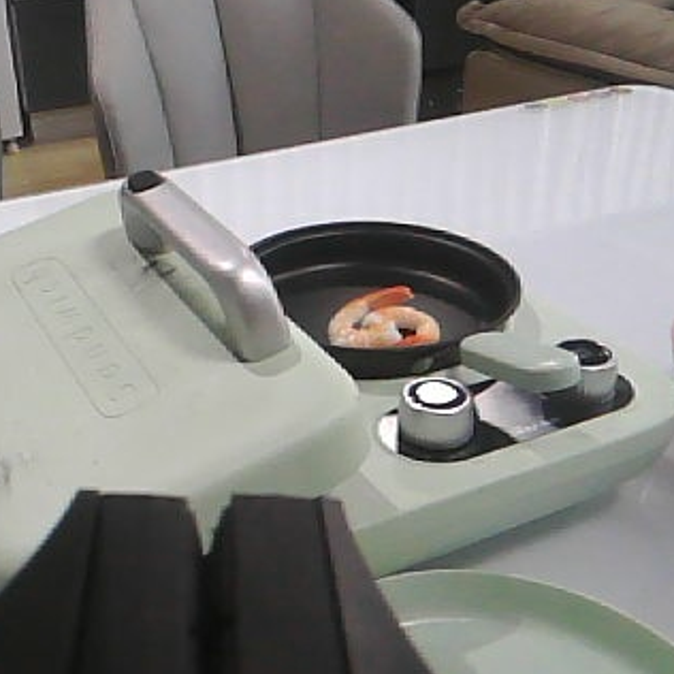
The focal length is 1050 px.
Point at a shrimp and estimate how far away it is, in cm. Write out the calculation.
Location: (372, 321)
Endpoints: (333, 316), (429, 316)
Apparent size = 429 - 333 = 96 px
Actual size ≈ 5.3 cm
Depth = focal length · actual size / apparent size = 1050 · 5.3 / 96 = 58.0 cm
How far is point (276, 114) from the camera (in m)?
1.497
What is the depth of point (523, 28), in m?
1.867
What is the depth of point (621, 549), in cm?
50.3
